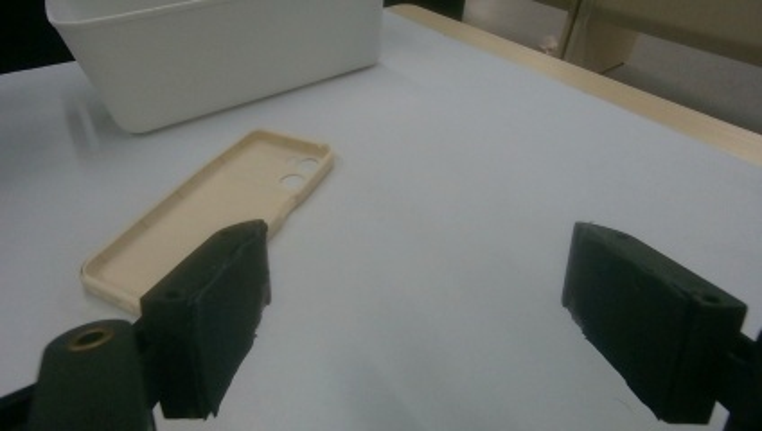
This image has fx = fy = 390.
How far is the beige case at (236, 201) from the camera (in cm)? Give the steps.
Physical size ≈ 17.1 cm
Edges: (108, 300), (315, 142)
Size in pixels = √((315 - 108)² + (300 - 142)²) = 260 px
Distance from the camera = focal length × physical size / size in pixels = 390 × 17.1 / 260 = 25.7 cm
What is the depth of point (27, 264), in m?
0.234
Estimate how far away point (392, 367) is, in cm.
18.6
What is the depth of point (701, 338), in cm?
6.4
